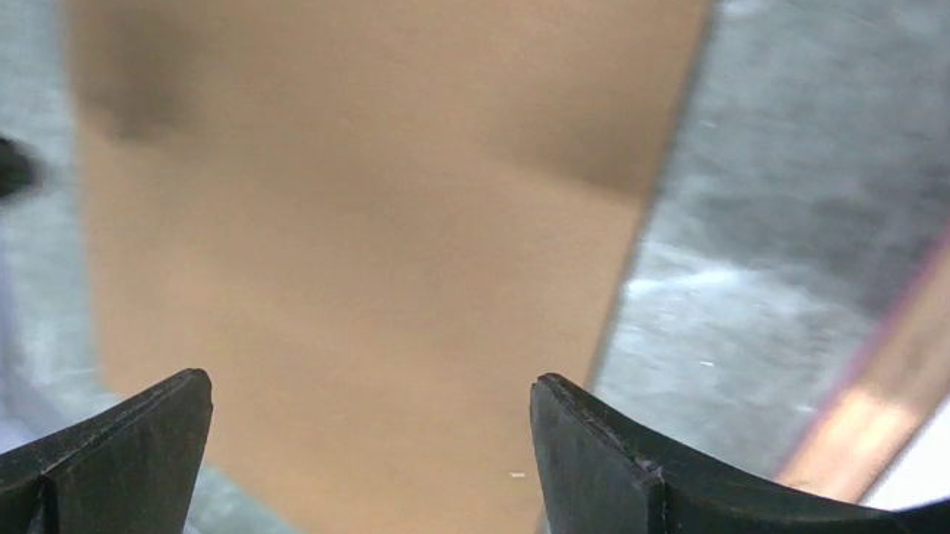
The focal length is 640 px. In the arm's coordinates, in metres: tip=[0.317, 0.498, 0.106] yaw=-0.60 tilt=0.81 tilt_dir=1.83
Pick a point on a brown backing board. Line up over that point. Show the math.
Brown backing board: pixel (938, 333)
Where the gripper would land: (540, 286)
Gap right in the image: about 0.103 m
Gap up in the image: about 0.010 m (measured in the arm's xy plane; from this camera angle, the point appears below the landing spot)
Image right, in the arm's axes = (cos(yaw), sin(yaw)) = (cos(-0.60), sin(-0.60)) = (0.825, -0.565)
Image up, in the arm's axes = (-sin(yaw), cos(yaw)) = (0.565, 0.825)
Move = gap right * image right + gap up * image up = 0.103 * (0.825, -0.565) + 0.010 * (0.565, 0.825) = (0.091, -0.050) m
Target = tip + move = (0.317, 0.498) + (0.091, -0.050) = (0.408, 0.448) m
Distance to move = sqrt(0.091^2 + (-0.050)^2) = 0.104 m
Lined up before the move (within 0.02 m)? 0.104 >= 0.02, so no
